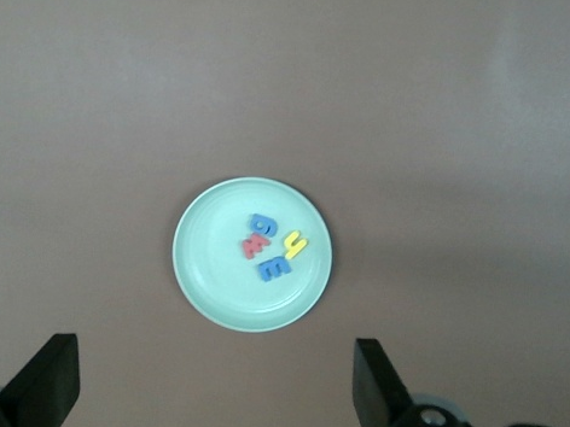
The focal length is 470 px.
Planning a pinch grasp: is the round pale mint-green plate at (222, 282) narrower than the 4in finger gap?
no
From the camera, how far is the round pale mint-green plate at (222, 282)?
24.3in
